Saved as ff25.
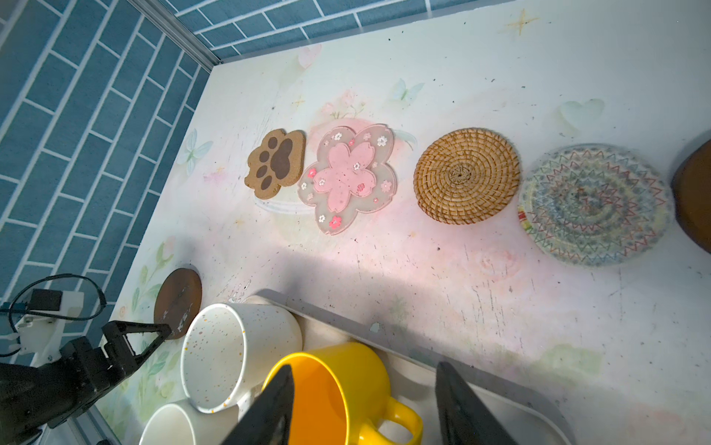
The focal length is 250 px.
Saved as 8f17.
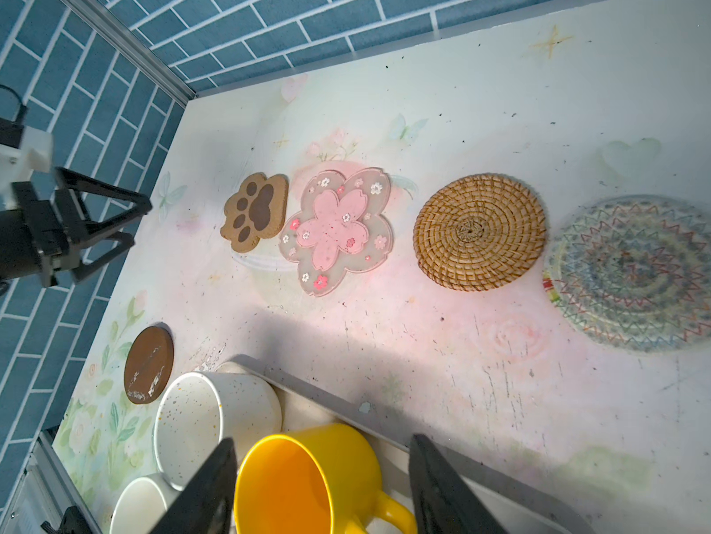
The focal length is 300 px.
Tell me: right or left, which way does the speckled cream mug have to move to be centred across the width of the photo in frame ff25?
right
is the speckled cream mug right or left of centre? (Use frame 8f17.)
left
